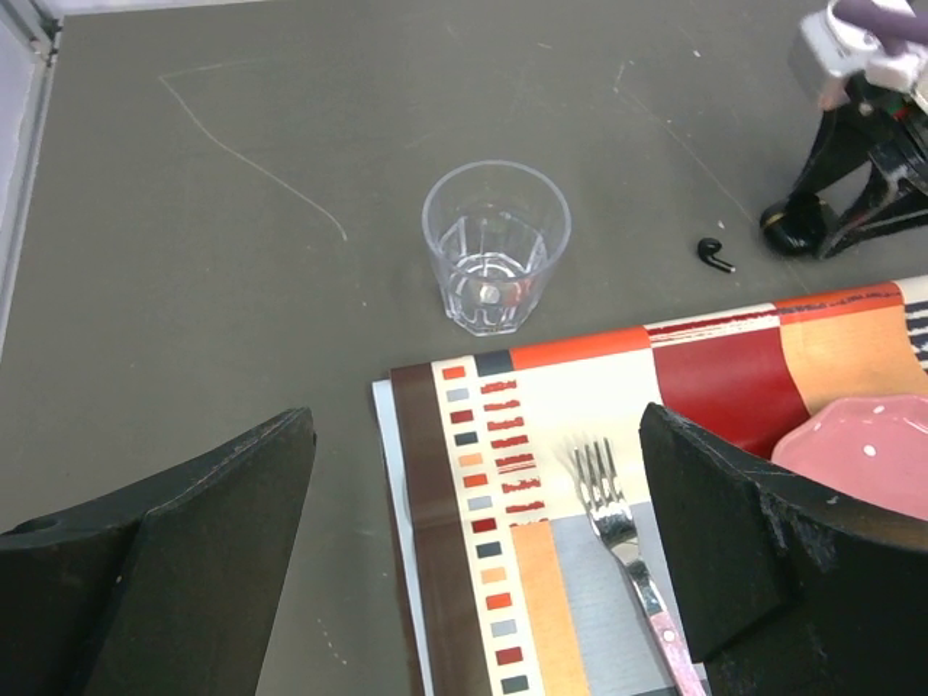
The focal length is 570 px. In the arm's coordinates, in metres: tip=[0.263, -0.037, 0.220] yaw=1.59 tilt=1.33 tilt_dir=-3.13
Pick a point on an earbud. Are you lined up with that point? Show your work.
Earbud: pixel (711, 245)
Spot straight below the gripper: (469, 534)
Error right in the picture ~ 0.173 m
Error up in the picture ~ 0.199 m
Picture right, in the arm's axes = (cos(yaw), sin(yaw)) = (cos(1.59), sin(1.59)) = (-0.019, 1.000)
Picture up, in the arm's axes = (-sin(yaw), cos(yaw)) = (-1.000, -0.019)
Move = error right * picture right + error up * picture up = 0.173 * (-0.019, 1.000) + 0.199 * (-1.000, -0.019) = (-0.202, 0.169) m
New position = tip + move = (0.263, -0.037) + (-0.202, 0.169) = (0.061, 0.132) m
Length of the move = sqrt((-0.202)**2 + 0.169**2) = 0.263 m
Lined up (within 0.02 m)? 0.263 >= 0.02, so no
